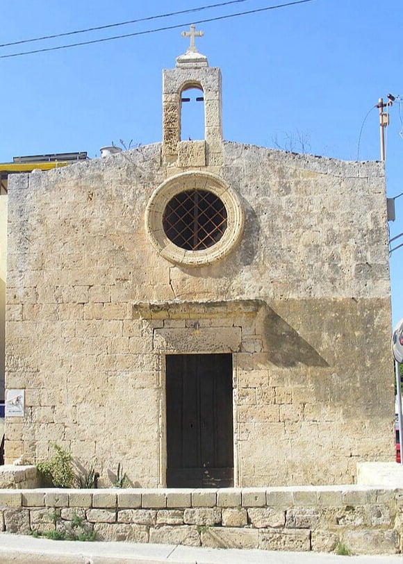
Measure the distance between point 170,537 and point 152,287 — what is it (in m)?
3.88

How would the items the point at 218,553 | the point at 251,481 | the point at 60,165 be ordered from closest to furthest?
the point at 218,553 → the point at 251,481 → the point at 60,165

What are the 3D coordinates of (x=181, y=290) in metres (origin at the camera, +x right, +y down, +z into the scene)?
(-0.29, 0.12, 9.67)

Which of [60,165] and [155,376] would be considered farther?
[60,165]

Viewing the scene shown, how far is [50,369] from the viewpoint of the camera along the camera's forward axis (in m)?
9.71

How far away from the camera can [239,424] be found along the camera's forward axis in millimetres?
9328

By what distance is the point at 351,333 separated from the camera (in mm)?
9391

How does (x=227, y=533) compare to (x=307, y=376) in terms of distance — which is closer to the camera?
(x=227, y=533)

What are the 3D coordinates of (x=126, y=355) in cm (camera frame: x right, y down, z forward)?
(-105, 104, 959)

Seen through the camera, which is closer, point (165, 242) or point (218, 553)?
point (218, 553)

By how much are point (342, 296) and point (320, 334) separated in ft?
2.01

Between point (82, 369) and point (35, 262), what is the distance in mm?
1708

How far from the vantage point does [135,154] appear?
10.0 metres

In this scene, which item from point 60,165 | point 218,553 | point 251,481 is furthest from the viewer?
point 60,165

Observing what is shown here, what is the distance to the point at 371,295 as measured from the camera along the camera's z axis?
372 inches

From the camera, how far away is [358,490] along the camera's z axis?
6637 mm

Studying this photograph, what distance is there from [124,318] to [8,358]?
1.78 m

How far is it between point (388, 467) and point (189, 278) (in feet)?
11.9

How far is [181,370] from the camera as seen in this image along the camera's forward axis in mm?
10477

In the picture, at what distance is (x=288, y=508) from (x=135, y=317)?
3866mm

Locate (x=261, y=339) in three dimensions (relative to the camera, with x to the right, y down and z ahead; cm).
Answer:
(83, 79, 946)

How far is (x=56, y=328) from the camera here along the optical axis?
9.77m

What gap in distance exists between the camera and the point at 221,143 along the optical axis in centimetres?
993
